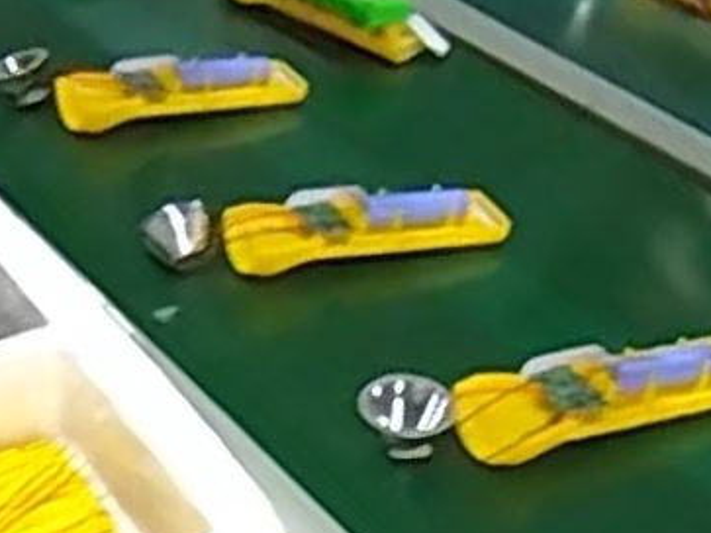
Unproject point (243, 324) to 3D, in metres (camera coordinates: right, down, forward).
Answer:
(-0.064, 0.033, 0.796)

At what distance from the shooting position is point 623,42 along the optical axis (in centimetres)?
118.8

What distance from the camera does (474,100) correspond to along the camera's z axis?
1.052 m

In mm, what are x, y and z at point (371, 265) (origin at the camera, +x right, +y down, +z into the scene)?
(9, 0, 805)

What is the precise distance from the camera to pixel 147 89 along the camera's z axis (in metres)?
0.903

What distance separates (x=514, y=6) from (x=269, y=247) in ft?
1.767

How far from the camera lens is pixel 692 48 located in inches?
45.42

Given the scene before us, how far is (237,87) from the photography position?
0.925 metres

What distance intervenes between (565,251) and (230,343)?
1.251 feet

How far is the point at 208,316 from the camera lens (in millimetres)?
792

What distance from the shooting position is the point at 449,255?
0.817m

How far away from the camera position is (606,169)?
106.6 centimetres

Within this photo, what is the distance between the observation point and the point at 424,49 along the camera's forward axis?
40.34 inches

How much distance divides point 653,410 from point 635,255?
419 mm

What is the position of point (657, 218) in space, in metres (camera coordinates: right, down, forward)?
(0.229, -0.036, 1.076)

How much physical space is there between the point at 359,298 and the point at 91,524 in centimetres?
30.0
